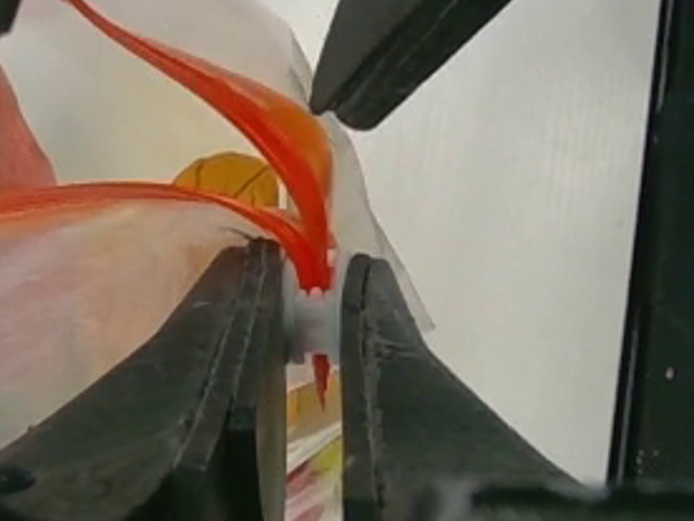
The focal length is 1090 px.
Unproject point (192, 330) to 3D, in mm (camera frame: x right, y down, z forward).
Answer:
(-15, 7, 111)

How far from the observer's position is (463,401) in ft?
0.30

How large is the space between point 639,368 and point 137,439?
331 mm

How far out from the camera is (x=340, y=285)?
0.13 meters

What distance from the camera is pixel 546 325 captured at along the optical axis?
0.40 m

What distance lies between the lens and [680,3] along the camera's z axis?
44.2cm

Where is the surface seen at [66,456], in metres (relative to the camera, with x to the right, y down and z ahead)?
(-0.020, 0.014, 0.081)

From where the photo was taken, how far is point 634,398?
15.27 inches

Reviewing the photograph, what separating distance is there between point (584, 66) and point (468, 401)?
362 millimetres

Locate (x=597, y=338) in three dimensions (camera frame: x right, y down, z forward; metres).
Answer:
(0.090, 0.027, 0.394)

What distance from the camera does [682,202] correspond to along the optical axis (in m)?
0.41

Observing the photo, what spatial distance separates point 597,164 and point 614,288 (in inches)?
1.96

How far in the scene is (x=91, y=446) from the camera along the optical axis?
0.273 feet

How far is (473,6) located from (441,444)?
0.262 ft

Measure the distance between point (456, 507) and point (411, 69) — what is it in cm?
13.0

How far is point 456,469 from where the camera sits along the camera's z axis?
7.8 cm

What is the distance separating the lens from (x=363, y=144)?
0.41 meters

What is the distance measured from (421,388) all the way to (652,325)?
1.047ft
